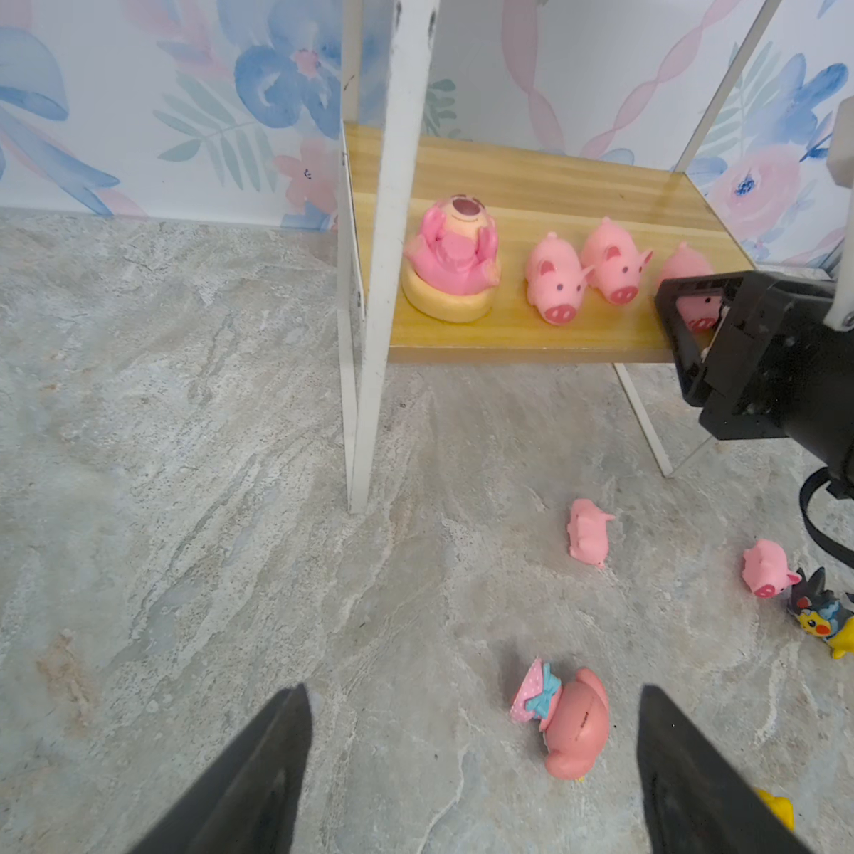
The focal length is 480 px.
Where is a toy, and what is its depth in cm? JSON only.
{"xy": [573, 707], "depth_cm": 28.1}
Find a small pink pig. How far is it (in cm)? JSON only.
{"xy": [611, 253], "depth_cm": 27.0}
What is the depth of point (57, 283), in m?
0.397
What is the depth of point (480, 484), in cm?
38.8
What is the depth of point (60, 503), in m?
0.309
